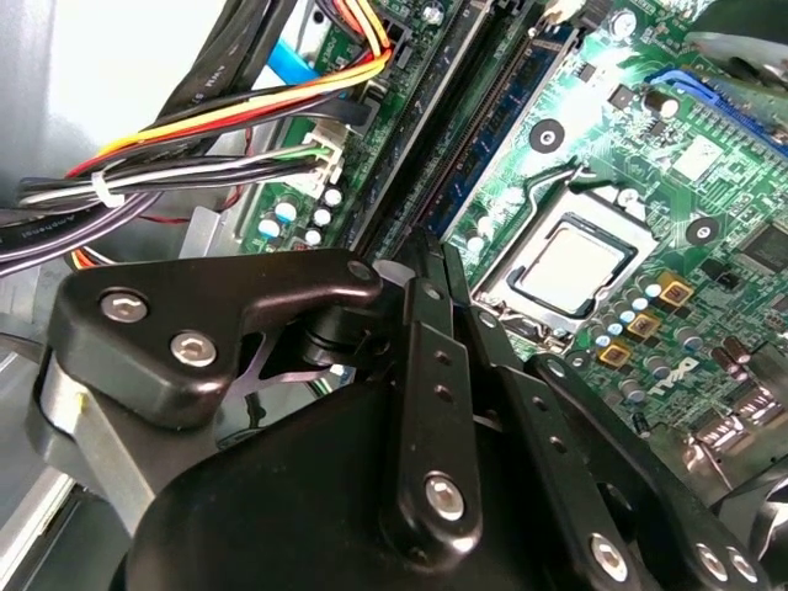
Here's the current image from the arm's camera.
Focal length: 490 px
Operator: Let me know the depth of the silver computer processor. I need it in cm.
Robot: 18.6 cm
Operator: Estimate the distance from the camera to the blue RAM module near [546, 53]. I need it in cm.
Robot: 14.8 cm
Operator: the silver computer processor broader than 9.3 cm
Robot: nope
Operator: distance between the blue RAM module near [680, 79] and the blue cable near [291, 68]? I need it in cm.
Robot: 11.7 cm
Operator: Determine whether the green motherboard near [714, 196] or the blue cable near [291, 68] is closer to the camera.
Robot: the blue cable
